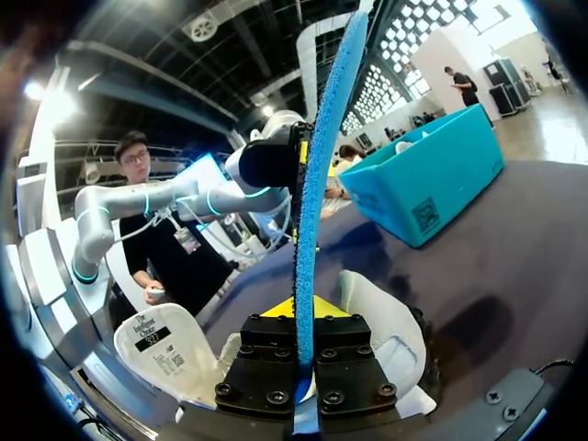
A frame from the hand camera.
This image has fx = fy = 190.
the camera and the insole located at (322,164) less than 0.09ft apart?
No
Please estimate how far pixel (345,150) lies from the insole located at (322,164). Report lengths in feet. Leave out the unit.
7.3
Roughly how far is pixel (256,247) from pixel (277,330) in the actual scene? Report lengths in feet. Leave out the unit.
15.2
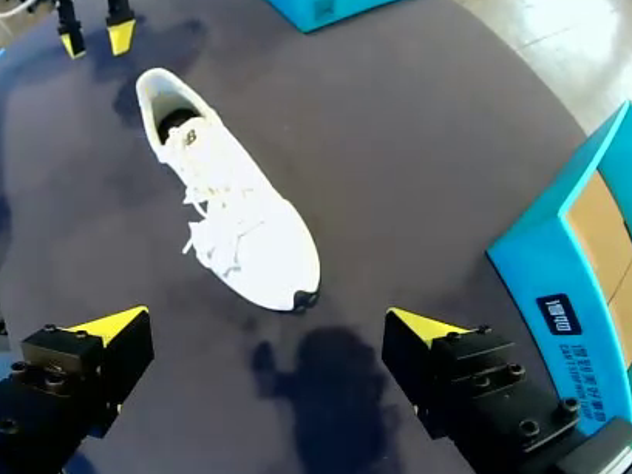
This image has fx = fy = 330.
the camera and the shoe located at (224,189) less than 0.43ft apart?
No
Please estimate how far pixel (68,218) lies from the shoe located at (224,189). Report lengths in feet. Leave out the unit.
0.9
Roughly how far is pixel (13,138) from pixel (142,136) in the actual scene? Report lengths in feet. Leave out the unit.
1.1
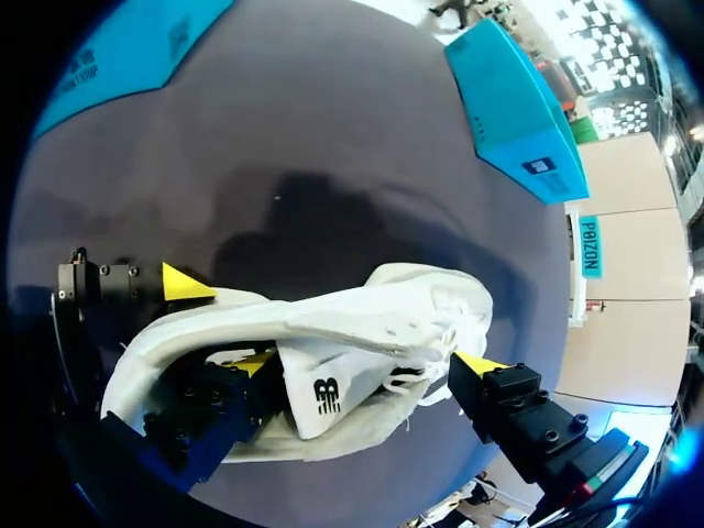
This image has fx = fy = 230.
the camera and pixel (435,123) less than 1.2ft apart?
Yes
Please estimate how far pixel (443,140) lies from pixel (461,443). Report lengths in feet. Leave out the unit.
1.5
Roughly how far is pixel (362,128) from pixel (325,160) in the actual scene? Report lengths in feet. Leave out the unit.
0.2
